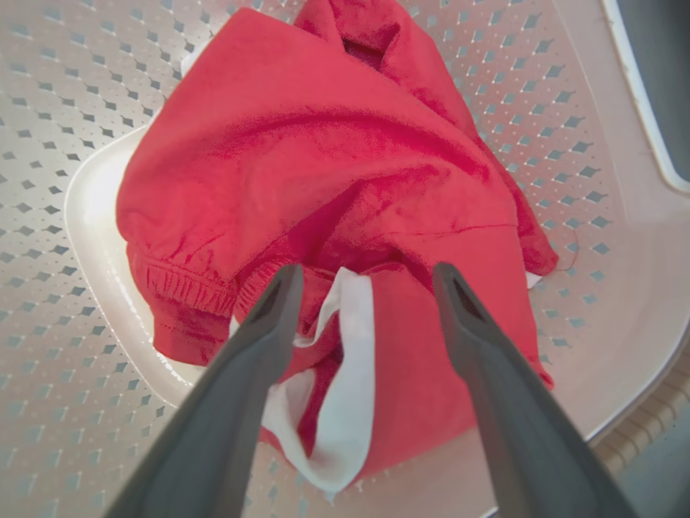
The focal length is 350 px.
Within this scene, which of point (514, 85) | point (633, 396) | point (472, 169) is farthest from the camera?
point (514, 85)

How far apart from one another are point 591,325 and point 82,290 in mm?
262

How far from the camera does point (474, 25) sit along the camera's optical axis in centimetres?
16.9

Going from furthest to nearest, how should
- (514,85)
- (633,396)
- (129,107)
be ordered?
(129,107)
(514,85)
(633,396)

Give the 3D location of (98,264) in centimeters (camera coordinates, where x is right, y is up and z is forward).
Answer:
(-14.4, -0.3, 21.7)

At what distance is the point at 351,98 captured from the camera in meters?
0.146

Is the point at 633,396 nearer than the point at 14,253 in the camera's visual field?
Yes

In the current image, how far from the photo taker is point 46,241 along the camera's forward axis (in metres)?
0.191

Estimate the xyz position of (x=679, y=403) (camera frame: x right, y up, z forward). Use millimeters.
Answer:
(113, -50, 105)

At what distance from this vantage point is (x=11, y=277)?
0.550 ft

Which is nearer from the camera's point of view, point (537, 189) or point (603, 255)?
point (603, 255)

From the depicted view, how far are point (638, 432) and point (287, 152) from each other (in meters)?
0.169

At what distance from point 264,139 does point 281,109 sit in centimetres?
1.6

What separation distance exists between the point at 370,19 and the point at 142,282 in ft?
0.528

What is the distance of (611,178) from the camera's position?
0.145 meters

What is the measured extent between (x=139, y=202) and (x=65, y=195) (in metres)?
0.070

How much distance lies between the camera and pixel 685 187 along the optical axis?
0.385 feet

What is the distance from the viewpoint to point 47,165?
18.4cm

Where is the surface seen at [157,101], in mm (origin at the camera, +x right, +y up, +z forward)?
(-103, 87, 199)

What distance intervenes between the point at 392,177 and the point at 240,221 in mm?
72

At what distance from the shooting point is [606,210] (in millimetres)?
153

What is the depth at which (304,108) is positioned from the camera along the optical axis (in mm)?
148
